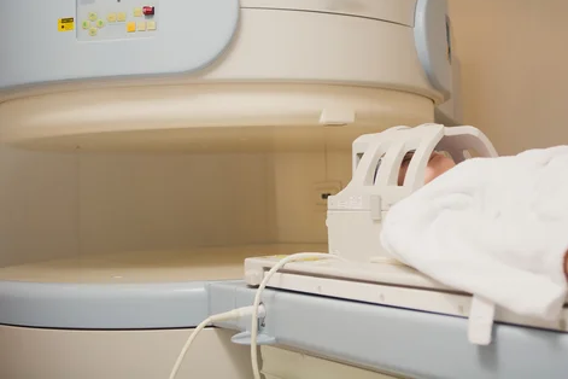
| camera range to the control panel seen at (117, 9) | 416.7 cm. |
